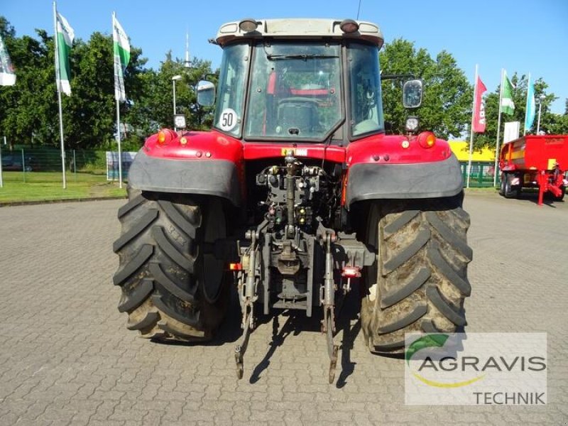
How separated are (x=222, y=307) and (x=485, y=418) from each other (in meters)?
2.34

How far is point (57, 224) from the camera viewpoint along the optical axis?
11188 mm

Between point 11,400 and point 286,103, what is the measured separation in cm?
308

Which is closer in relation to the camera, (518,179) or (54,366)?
(54,366)

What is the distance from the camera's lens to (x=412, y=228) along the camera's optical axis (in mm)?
3430

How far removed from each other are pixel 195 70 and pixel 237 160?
4860 cm

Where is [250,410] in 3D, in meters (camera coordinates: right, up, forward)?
(-0.21, -1.25, 3.05)

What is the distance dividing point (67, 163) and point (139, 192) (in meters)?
27.3

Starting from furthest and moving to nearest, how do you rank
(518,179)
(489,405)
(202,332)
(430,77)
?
(430,77), (518,179), (202,332), (489,405)

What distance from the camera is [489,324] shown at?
4.88m

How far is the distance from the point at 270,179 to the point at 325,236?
687 millimetres

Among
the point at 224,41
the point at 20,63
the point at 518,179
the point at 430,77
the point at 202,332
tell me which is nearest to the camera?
the point at 202,332

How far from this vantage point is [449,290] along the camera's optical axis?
3.41m

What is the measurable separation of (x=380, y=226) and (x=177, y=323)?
5.57 feet

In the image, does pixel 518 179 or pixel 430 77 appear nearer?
pixel 518 179

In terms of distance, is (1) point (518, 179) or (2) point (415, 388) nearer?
(2) point (415, 388)

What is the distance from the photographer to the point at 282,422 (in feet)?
9.58

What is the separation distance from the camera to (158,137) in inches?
141

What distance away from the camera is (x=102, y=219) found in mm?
12195

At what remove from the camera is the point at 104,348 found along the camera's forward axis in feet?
13.1

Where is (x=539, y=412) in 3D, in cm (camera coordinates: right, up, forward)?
(166, -129, 311)

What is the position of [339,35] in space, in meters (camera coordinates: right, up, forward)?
(0.49, 1.57, 4.26)

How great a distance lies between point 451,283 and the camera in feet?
11.1
